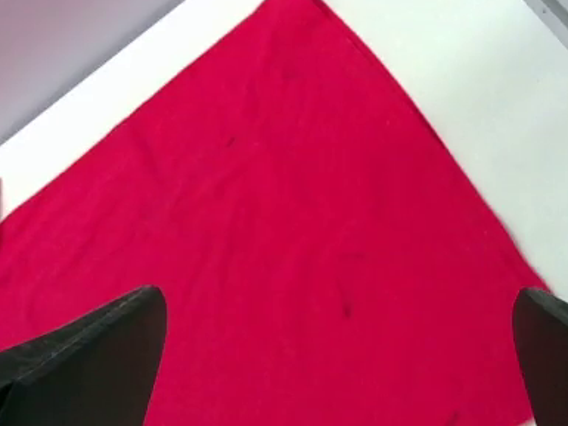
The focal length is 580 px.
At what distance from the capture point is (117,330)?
0.12m

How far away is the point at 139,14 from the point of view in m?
0.62

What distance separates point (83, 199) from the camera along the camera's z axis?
0.59 meters

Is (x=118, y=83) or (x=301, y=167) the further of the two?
(x=118, y=83)

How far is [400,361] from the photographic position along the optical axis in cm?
43.9

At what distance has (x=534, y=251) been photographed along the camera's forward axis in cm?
41.9

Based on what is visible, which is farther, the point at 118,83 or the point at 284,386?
the point at 118,83

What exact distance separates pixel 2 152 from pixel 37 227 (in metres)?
0.10

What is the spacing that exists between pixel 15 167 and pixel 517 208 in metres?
0.50

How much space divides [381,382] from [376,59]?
0.27 m

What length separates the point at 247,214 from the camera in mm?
517

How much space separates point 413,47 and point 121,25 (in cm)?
31.3

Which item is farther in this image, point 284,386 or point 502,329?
point 284,386

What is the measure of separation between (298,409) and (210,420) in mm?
80

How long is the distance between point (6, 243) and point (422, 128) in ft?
1.42

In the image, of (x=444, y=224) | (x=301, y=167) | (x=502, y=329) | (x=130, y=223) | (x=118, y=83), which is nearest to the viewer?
(x=502, y=329)

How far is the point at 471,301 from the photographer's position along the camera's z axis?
1.405 ft

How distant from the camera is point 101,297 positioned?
1.834ft

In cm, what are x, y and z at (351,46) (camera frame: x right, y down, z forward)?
(6.1, -14.8, 51.5)

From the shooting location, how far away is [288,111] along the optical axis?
52.4cm

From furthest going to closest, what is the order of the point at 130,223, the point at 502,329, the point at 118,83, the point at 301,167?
the point at 118,83 > the point at 130,223 > the point at 301,167 > the point at 502,329

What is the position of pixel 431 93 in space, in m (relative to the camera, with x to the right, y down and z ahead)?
(0.124, -0.100, 0.477)

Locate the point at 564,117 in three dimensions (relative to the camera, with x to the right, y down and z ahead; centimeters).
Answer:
(21.8, -7.5, 43.2)
